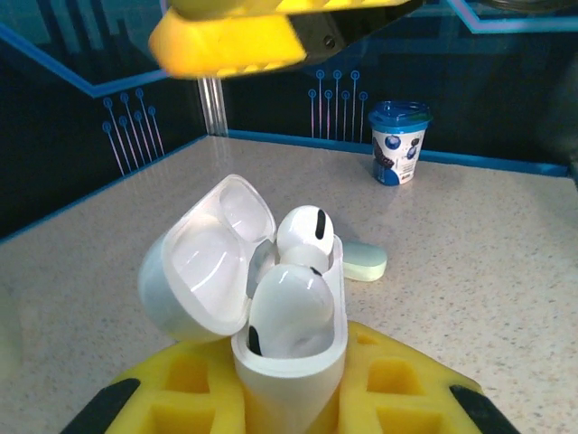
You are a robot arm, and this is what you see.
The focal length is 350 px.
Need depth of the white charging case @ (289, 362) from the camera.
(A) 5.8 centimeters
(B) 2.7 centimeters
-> A
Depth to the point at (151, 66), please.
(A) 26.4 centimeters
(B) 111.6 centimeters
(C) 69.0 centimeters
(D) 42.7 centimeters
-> C
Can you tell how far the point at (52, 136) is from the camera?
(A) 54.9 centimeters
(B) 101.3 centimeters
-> A
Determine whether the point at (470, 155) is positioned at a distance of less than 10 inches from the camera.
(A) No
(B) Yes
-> A
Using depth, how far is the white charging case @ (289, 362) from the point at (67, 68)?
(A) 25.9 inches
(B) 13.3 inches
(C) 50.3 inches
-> A
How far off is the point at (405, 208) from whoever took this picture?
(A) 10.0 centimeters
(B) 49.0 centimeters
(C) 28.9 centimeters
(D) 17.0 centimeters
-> B
